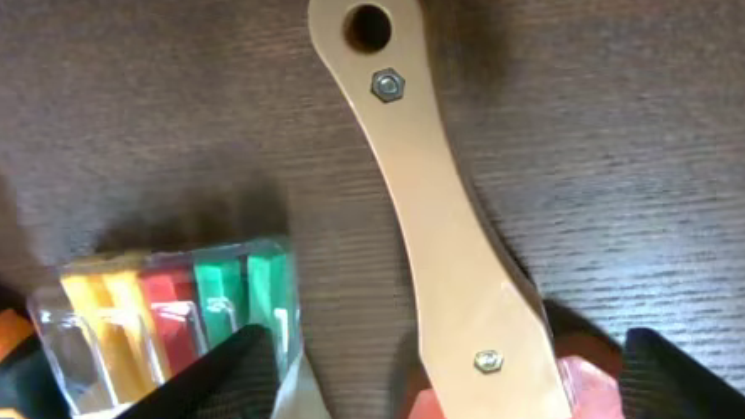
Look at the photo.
What lateral correction lines the TCP up with the orange scraper at column 520, row 399 (cm)? Round it. Tell me briefly. Around 2 centimeters right.
Before grasping, in my camera's picture, do I need to go up or down to point straight at the orange scraper at column 520, row 399? Tell me briefly. Looks like down.
Compute the distance along the gripper's forward axis from the finger tips to the orange scraper at column 520, row 399. Answer in cm. Round it. Tell me briefly. Around 3 centimeters forward.
